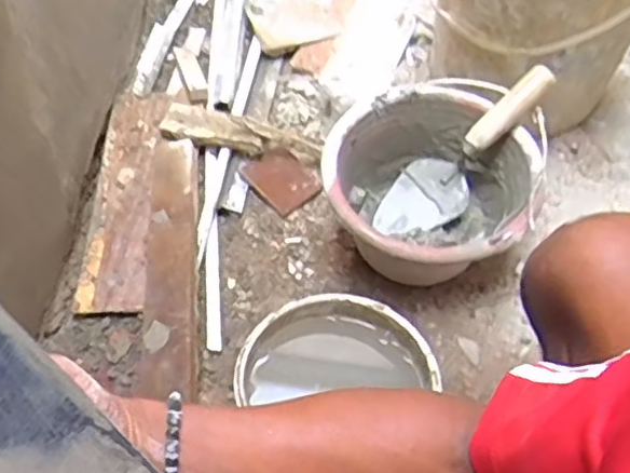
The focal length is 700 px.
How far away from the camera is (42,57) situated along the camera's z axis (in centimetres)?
77.1

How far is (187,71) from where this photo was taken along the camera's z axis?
3.478 ft

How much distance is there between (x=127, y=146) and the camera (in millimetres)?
990

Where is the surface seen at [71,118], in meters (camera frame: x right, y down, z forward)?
(-0.304, -0.148, 0.863)

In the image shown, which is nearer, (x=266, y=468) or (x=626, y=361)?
(x=626, y=361)

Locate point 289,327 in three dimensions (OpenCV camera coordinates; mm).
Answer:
(-25, 91, 695)

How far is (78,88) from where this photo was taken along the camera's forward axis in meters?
0.881

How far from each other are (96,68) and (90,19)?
2.60 inches

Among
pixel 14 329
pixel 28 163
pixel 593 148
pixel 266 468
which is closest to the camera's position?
pixel 14 329

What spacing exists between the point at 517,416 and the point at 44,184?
0.612 m

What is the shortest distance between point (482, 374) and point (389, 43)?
21.37 inches

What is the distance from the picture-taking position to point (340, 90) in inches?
39.96

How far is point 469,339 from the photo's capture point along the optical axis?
2.778 ft

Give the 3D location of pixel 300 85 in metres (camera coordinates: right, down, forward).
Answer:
(-0.022, -0.225, 1.046)

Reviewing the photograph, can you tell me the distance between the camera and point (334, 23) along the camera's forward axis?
3.682 feet

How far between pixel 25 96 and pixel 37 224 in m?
0.148

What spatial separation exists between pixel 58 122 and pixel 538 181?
0.559 meters

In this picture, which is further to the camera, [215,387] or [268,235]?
[268,235]

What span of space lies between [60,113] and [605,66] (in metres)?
0.686

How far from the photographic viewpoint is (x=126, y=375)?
802mm

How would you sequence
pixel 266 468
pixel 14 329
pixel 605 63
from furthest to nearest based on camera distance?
pixel 605 63
pixel 266 468
pixel 14 329

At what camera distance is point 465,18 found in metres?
0.899

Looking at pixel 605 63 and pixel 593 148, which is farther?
pixel 593 148
